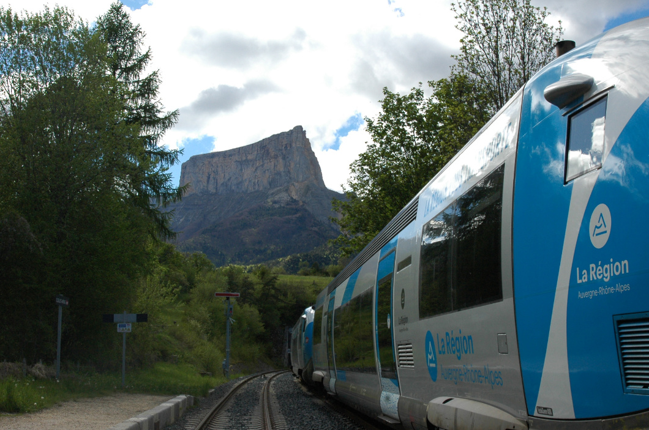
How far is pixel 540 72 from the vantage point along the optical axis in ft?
13.5

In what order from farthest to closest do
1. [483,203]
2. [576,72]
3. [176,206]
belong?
[176,206]
[483,203]
[576,72]

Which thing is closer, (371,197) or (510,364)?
(510,364)

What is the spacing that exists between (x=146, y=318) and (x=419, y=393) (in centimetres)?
1129

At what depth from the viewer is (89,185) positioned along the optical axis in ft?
58.7

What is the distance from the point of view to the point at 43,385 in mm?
13015

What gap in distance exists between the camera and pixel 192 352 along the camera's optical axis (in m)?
36.3

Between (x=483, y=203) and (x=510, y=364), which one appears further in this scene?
(x=483, y=203)

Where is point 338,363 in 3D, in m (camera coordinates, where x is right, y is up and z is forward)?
(0.35, -3.78, 13.42)

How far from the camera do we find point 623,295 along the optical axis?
8.90 feet

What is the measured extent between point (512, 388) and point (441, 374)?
5.35ft

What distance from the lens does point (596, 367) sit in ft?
9.56

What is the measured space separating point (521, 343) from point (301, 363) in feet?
69.4

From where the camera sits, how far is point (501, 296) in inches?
154

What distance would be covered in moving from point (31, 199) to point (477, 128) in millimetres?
14656

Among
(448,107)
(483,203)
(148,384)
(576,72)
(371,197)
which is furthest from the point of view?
(371,197)

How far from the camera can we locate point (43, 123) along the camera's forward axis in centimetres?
1741

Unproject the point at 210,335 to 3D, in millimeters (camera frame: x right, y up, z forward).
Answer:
(-11194, -11825, 51408)

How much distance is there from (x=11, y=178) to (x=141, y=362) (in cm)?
1205

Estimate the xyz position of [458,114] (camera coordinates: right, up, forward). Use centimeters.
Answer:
(456, 345, 1792)

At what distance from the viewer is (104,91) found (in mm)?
18631

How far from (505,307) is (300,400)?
1556 cm

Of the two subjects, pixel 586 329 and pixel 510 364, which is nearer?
pixel 586 329
